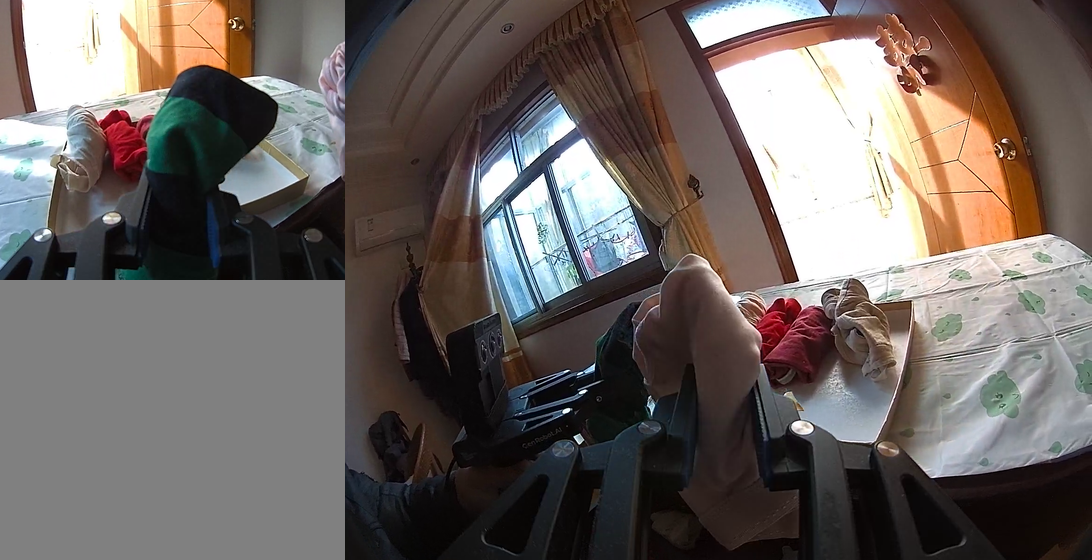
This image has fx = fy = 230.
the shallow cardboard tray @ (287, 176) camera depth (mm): 294
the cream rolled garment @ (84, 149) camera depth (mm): 302
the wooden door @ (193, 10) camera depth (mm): 1060
